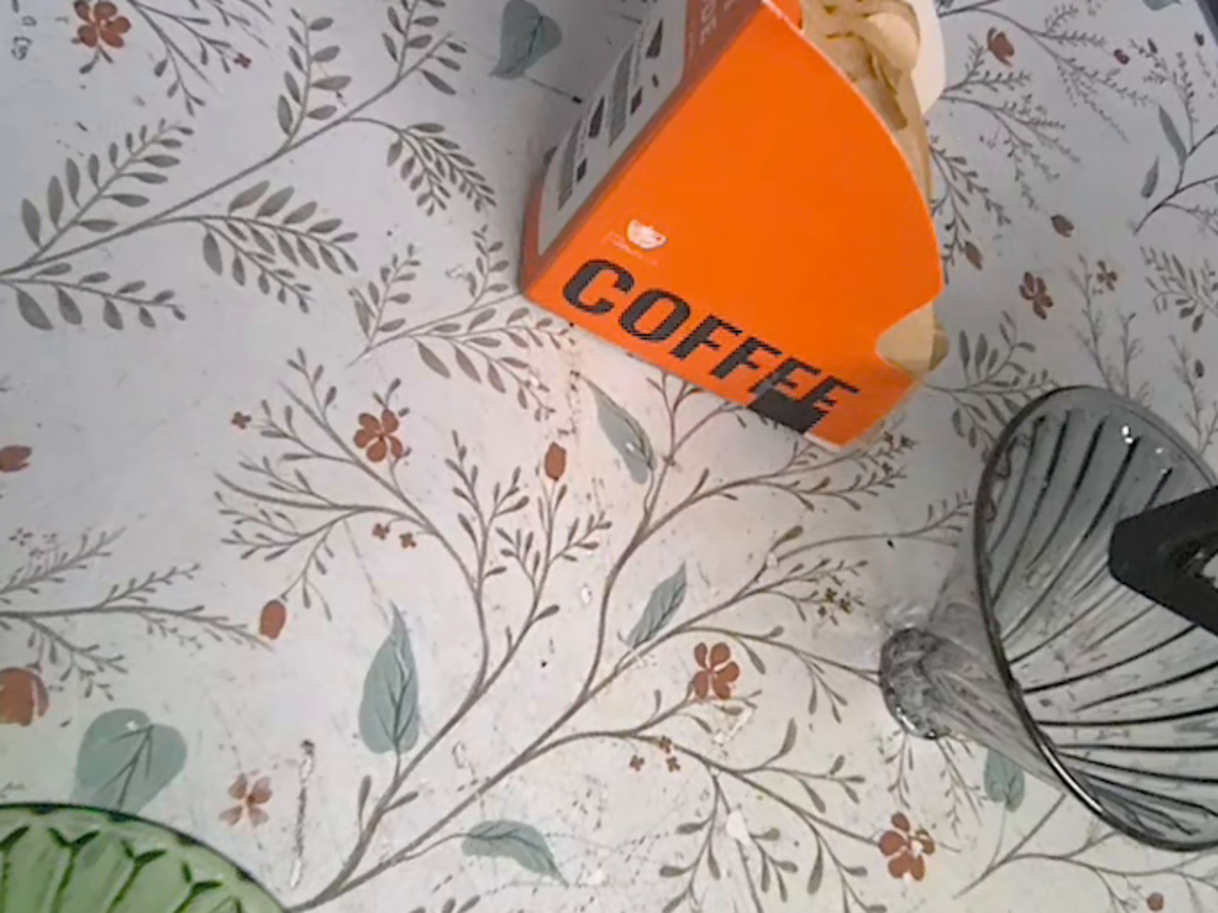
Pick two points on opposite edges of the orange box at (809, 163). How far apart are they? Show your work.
Real size ≈ 8.8 cm
Opposite edges: (630, 44), (942, 252)
Apparent size = √((942 - 630)² + (252 - 44)²) = 375 px
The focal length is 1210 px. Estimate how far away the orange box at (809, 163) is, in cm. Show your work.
Depth = focal length · real size / apparent size = 1210 · 8.8 / 375 = 28.4 cm
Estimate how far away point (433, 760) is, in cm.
28.1
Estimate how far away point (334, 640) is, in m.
0.28
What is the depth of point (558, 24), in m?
0.37
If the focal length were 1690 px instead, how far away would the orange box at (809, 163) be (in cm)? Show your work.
Depth = focal length · real size / apparent size = 1690 · 8.8 / 375 = 39.7 cm
